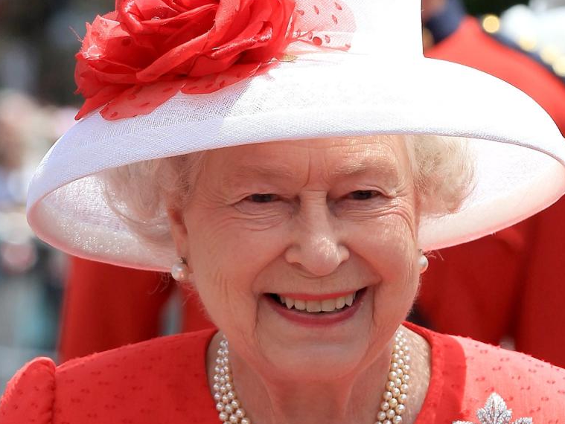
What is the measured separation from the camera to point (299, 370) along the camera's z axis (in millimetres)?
4006

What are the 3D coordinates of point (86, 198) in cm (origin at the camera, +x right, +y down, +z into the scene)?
(-30, -2, 464)

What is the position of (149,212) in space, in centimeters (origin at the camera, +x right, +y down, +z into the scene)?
(-20, 0, 448)

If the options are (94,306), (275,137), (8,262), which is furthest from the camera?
(8,262)

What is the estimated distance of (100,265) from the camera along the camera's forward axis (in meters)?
5.99

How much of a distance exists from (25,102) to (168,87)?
18858 millimetres

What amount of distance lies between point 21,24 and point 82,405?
63.6 m

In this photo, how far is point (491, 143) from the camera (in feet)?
15.3

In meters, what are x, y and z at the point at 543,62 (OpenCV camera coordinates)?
(0.53, -0.31, 6.17)

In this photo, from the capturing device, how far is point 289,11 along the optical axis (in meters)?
4.00

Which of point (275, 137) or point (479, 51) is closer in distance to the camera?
point (275, 137)

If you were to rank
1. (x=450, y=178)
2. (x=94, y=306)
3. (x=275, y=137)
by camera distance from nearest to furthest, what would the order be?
(x=275, y=137) < (x=450, y=178) < (x=94, y=306)

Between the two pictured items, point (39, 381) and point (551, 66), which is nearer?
point (39, 381)

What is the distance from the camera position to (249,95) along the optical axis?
152 inches

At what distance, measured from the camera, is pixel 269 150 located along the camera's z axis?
13.1ft

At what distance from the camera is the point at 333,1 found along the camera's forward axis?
417 centimetres

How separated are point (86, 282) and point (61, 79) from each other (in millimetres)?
58038

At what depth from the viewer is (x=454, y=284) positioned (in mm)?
5912

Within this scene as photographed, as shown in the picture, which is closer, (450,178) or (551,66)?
(450,178)

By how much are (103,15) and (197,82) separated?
0.40 meters

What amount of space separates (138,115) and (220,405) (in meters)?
0.70

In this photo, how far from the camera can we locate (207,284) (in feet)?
13.7

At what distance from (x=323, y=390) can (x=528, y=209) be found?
1.79 ft
